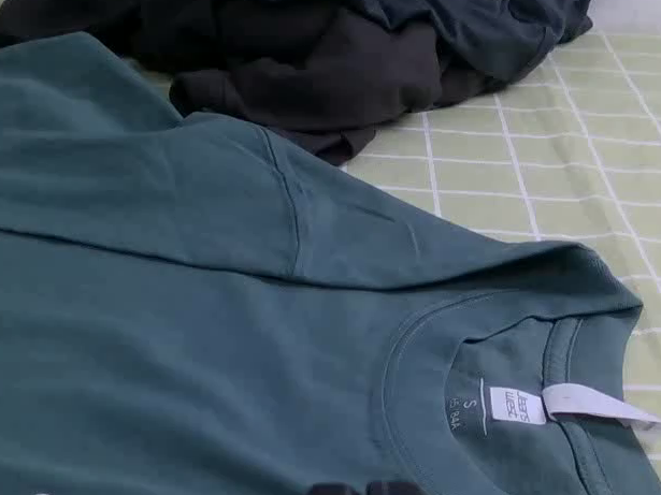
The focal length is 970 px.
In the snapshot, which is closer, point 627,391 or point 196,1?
point 627,391

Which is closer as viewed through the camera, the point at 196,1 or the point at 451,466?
the point at 451,466

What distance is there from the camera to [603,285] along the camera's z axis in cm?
41.6

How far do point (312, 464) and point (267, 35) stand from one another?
0.968 feet

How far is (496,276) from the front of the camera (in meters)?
0.424

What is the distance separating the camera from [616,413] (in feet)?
1.155

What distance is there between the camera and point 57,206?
44.9 cm

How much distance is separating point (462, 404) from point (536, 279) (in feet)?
0.294

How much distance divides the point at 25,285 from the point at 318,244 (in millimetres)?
126

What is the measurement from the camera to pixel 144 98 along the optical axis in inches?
20.18

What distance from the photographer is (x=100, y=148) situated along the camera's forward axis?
0.470m

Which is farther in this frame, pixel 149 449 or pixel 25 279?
pixel 25 279

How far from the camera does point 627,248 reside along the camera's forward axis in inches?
18.35

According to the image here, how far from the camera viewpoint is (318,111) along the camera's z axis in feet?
1.722

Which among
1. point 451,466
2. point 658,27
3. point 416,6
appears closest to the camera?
point 451,466

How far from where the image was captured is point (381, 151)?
542 millimetres

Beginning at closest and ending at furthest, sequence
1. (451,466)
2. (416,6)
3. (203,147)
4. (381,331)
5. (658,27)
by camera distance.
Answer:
(451,466)
(381,331)
(203,147)
(416,6)
(658,27)

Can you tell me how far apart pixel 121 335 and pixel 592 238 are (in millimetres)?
231

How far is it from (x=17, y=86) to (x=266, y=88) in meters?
0.127

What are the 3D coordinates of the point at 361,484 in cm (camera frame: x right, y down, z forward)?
(1.0, 7.9, 32.0)

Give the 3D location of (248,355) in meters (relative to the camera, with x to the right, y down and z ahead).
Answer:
(-0.032, 0.042, 0.377)

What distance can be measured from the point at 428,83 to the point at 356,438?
272mm

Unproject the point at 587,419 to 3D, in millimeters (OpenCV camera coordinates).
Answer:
(94, 63, 353)
